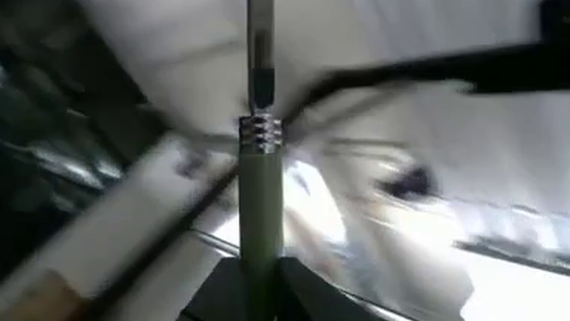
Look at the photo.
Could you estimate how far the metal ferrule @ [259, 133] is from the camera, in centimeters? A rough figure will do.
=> About 10 centimeters
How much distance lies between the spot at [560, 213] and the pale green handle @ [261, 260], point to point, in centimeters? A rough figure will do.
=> About 232 centimeters
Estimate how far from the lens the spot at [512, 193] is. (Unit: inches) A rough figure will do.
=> About 88 inches
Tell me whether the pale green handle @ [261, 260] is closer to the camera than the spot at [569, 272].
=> Yes
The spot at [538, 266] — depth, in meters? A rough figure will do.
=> About 2.34 meters
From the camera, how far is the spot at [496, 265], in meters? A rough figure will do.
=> About 2.51 meters
